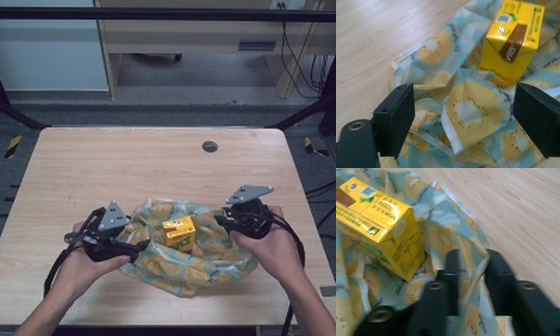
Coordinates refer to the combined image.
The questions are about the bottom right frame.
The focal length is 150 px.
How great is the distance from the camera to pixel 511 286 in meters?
0.071

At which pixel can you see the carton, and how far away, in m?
(377, 220), 0.117 m

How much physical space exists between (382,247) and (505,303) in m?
0.095

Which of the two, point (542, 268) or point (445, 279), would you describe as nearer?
point (445, 279)

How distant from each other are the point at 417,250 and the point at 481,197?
0.170m

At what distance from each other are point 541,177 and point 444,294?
363mm

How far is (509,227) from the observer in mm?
247

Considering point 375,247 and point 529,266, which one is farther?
point 529,266

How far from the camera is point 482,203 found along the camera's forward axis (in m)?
0.270

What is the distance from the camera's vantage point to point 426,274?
20.6 centimetres

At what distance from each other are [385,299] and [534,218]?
266mm

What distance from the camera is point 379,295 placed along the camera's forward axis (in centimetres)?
19.2

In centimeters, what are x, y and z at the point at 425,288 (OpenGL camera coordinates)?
(-1.0, -1.6, -6.7)

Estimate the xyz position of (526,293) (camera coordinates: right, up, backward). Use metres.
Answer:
(0.032, -0.017, -0.060)

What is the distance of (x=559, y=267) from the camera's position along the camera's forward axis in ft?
0.706

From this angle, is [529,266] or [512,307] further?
[529,266]

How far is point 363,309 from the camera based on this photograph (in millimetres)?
173

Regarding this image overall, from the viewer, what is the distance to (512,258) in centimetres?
22.1
